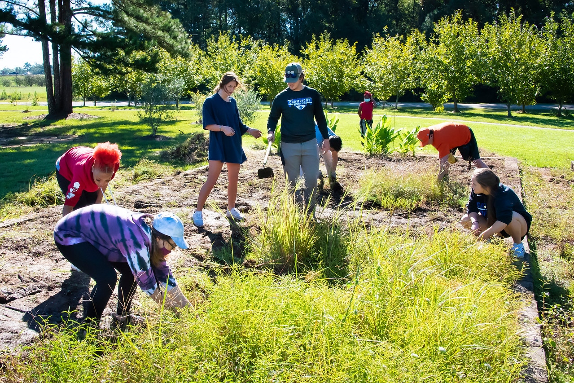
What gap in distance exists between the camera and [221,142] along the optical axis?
502cm

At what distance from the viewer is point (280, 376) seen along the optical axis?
6.90 feet

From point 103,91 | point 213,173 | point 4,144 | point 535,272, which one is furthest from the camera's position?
point 103,91

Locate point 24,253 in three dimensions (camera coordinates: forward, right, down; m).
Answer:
(4.14, -2.52, 0.59)

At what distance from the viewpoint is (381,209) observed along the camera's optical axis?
5.57m

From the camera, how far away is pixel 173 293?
2.77 meters

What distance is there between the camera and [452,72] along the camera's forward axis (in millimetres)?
24547

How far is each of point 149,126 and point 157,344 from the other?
47.1 feet

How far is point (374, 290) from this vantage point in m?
2.70

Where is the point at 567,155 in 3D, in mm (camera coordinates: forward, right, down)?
(9430, 6140, -786)

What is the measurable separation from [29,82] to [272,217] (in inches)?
2547

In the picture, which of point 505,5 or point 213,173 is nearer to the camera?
point 213,173

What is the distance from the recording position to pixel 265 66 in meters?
25.3

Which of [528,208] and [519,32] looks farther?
[519,32]

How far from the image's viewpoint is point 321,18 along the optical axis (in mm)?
44438

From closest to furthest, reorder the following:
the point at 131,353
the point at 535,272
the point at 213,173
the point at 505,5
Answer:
the point at 131,353, the point at 535,272, the point at 213,173, the point at 505,5

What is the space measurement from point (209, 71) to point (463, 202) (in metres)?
21.3

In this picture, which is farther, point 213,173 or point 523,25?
point 523,25

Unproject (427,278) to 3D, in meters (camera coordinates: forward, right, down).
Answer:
(3.01, 0.98, 0.60)

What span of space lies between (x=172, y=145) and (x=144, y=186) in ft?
14.2

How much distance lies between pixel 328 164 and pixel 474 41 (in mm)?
23156

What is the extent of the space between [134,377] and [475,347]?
69.6 inches

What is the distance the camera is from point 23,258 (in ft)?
13.2
